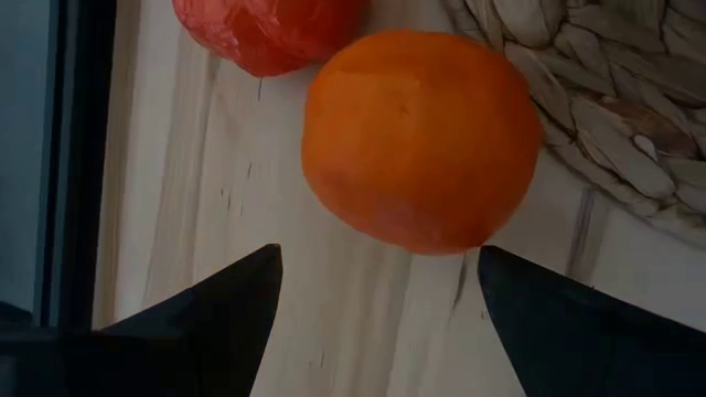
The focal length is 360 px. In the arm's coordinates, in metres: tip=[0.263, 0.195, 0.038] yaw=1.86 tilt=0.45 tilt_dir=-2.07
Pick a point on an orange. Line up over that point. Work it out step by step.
Orange: at (421, 137)
Spot straight below the gripper: (412, 244)
Offset right in the picture ~ 0.012 m
Offset up in the picture ~ 0.036 m
Picture right, in the arm's axes = (cos(yaw), sin(yaw)) = (cos(1.86), sin(1.86)) = (-0.285, 0.958)
Picture up, in the arm's axes = (-sin(yaw), cos(yaw)) = (-0.958, -0.285)
Move = offset right * picture right + offset up * picture up = 0.012 * (-0.285, 0.958) + 0.036 * (-0.958, -0.285) = (-0.038, 0.001) m
New position = tip + move = (0.263, 0.195) + (-0.038, 0.001) = (0.225, 0.196) m
Length of the move = sqrt((-0.038)**2 + 0.001**2) = 0.038 m
Lined up before moving (within 0.02 m)? 0.038 >= 0.02, so no
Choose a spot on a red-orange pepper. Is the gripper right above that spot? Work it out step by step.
Red-orange pepper: at (266, 28)
Spot straight below the gripper: (412, 244)
Offset right in the picture ~ -0.043 m
Offset up in the picture ~ 0.079 m
Picture right, in the arm's axes = (cos(yaw), sin(yaw)) = (cos(1.86), sin(1.86)) = (-0.285, 0.958)
Picture up, in the arm's axes = (-sin(yaw), cos(yaw)) = (-0.958, -0.285)
Move = offset right * picture right + offset up * picture up = -0.043 * (-0.285, 0.958) + 0.079 * (-0.958, -0.285) = (-0.063, -0.064) m
New position = tip + move = (0.263, 0.195) + (-0.063, -0.064) = (0.200, 0.131) m
Length of the move = sqrt((-0.063)**2 + (-0.064)**2) = 0.090 m
Lined up (within 0.02 m)? 0.090 >= 0.02, so no
